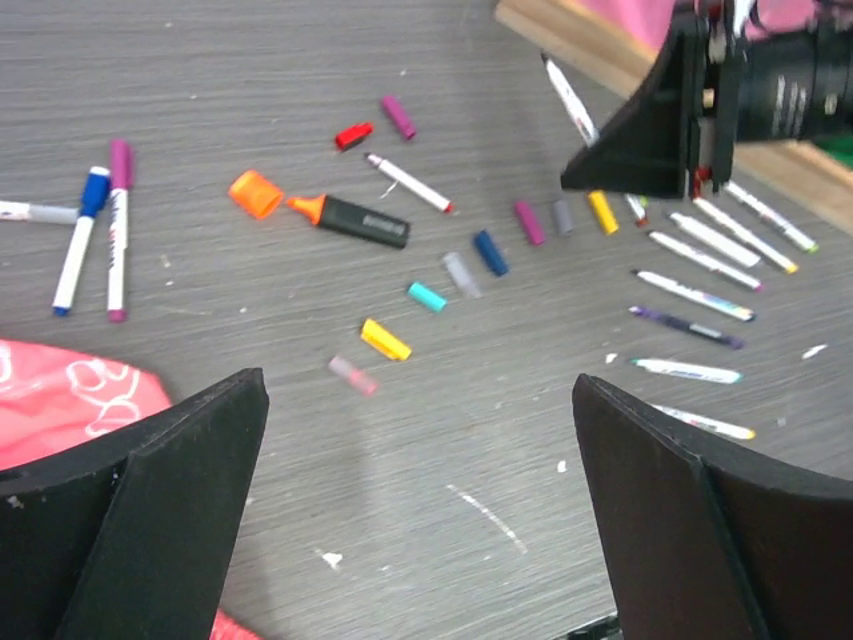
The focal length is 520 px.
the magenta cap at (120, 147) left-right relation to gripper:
left
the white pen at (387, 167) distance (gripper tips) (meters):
0.331
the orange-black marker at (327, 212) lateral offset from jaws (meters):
left: 0.076
